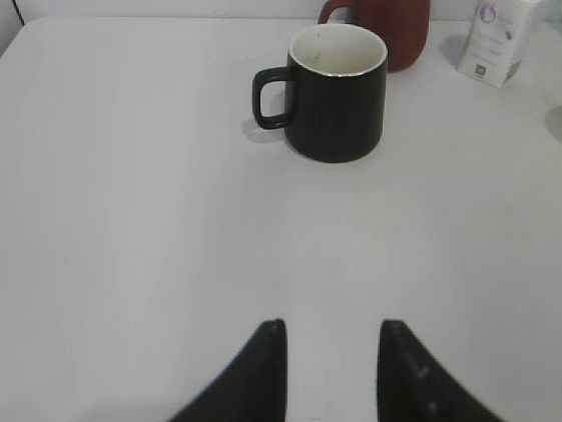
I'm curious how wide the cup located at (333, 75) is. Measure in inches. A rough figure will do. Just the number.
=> 4
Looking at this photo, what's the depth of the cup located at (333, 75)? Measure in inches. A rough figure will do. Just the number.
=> 15
